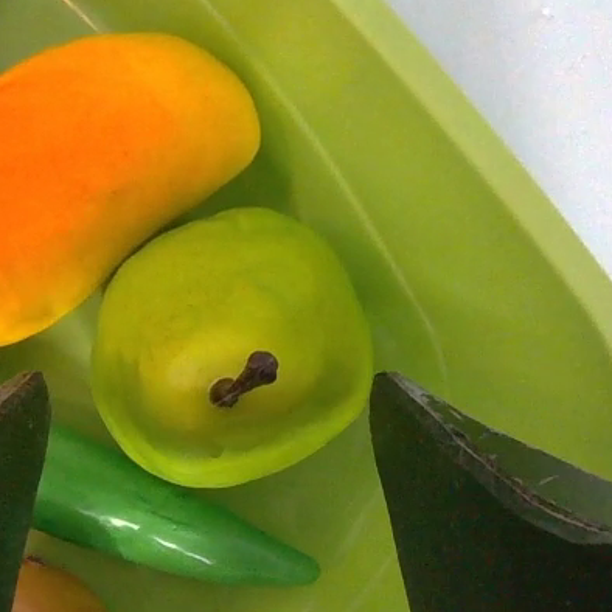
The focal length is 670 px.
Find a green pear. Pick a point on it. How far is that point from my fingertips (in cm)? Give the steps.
Where the fingertips would meet: at (208, 387), depth ≈ 14.9 cm
Green pear: at (230, 340), depth ≈ 14.6 cm
Ahead = object depth - fingertip depth = 14.6 - 14.9 = -0.3 cm
Right of the fingertips ≈ 0.5 cm
Down from the fingertips ≈ -1.0 cm
Total distance = sqrt(ahead^2 + right^2 + down^2) = sqrt((-0.3)^2 + 0.5^2 + (-1.0)^2) = 1.2 cm
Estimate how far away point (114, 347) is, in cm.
15.9
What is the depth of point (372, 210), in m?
0.171
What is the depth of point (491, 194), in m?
0.141
